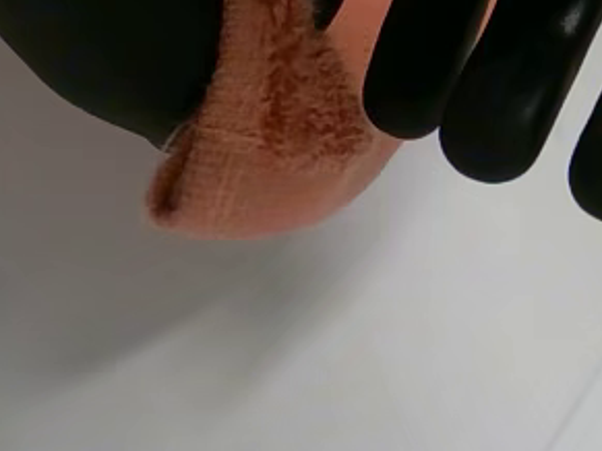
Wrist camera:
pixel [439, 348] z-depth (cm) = 27
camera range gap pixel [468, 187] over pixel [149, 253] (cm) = 9
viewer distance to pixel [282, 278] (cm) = 24
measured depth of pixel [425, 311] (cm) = 27
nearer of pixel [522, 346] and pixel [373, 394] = pixel [373, 394]
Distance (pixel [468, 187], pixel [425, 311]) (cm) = 6
